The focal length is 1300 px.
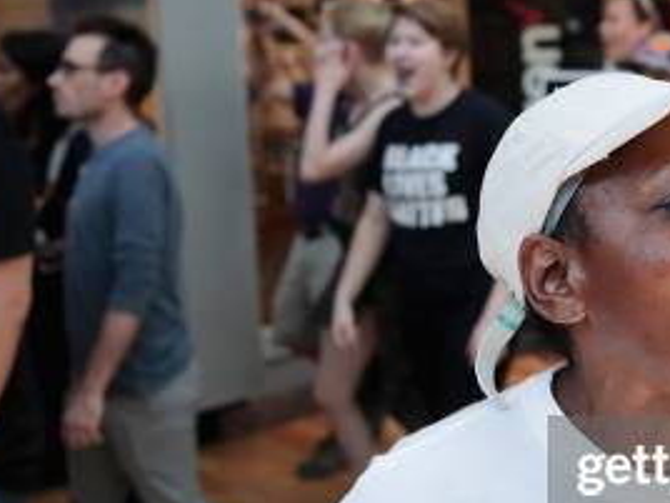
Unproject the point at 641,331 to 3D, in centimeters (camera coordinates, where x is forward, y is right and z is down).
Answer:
(107, 26, 7)

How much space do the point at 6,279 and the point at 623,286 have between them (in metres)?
1.40

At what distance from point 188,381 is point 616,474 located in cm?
245

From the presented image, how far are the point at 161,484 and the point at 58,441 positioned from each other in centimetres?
86

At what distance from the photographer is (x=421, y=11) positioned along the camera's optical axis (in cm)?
372

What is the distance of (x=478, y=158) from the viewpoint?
3607 millimetres

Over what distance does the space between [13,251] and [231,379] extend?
346cm

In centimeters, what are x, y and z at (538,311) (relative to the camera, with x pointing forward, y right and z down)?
(114, 18, 5)

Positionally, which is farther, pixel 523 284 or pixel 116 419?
pixel 116 419

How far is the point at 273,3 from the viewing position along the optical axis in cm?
609

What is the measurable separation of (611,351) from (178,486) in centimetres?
243

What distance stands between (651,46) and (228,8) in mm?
2078

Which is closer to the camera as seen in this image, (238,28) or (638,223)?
(638,223)

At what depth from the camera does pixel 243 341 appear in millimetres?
5668

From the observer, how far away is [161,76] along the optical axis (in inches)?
212

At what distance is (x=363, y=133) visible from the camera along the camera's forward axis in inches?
169

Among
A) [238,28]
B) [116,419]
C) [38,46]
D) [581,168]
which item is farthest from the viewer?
[238,28]

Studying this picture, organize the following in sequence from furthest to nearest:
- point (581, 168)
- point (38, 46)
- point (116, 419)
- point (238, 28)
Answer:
1. point (238, 28)
2. point (38, 46)
3. point (116, 419)
4. point (581, 168)

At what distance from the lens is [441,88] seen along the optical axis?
374cm

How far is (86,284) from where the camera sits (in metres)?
3.38

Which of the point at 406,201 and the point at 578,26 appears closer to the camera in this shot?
the point at 406,201

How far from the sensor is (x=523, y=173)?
1.08 m

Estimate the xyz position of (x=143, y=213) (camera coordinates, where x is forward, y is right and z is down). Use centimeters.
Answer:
(326, -47, -9)
